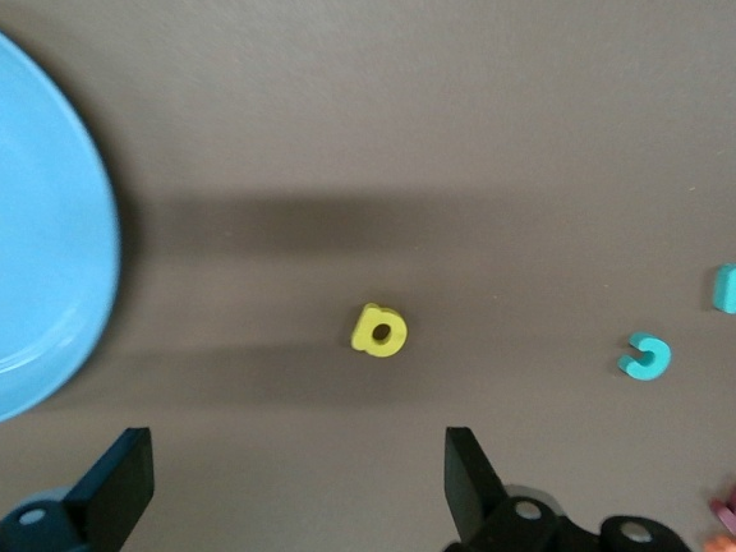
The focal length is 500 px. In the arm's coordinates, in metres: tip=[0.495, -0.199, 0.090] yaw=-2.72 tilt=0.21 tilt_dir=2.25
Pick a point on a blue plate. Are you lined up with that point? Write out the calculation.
Blue plate: pixel (18, 235)
Where the gripper would land: (300, 321)
Gap right in the picture ≈ -0.129 m
Gap up in the picture ≈ 0.051 m
Picture right, in the arm's axes = (cos(yaw), sin(yaw)) = (cos(-2.72), sin(-2.72)) = (-0.912, -0.409)
Picture up, in the arm's axes = (-sin(yaw), cos(yaw)) = (0.409, -0.912)
Move = gap right · picture right + gap up · picture up = -0.129 · (-0.912, -0.409) + 0.051 · (0.409, -0.912) = (0.139, 0.006) m
Goal = tip + move = (0.495, -0.199) + (0.139, 0.006) = (0.634, -0.193) m
Length of the move = √(0.139² + 0.006²) = 0.139 m
Lined up (within 0.02 m)? 0.139 ≥ 0.02, so no
